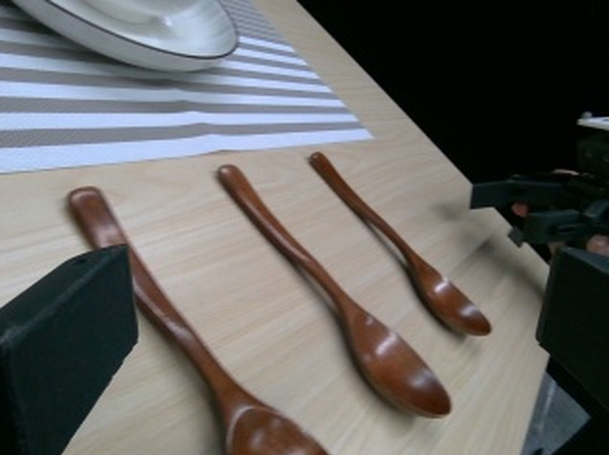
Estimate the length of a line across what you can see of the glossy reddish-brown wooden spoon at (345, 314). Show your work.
Actual span ≈ 17.7 cm
Edges: (219, 170), (435, 416)
Span in the image = √((435 − 219)² + (416 − 170)²) = 327 px
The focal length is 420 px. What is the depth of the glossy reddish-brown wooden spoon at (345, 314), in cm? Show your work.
Distance = focal length × actual span ÷ span in the image = 420 × 17.7 ÷ 327 = 22.7 cm
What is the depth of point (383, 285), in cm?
27.9
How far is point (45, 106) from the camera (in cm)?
21.2
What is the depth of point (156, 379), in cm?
15.6
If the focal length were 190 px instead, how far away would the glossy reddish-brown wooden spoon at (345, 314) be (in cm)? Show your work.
Distance = focal length × actual span ÷ span in the image = 190 × 17.7 ÷ 327 = 10.3 cm
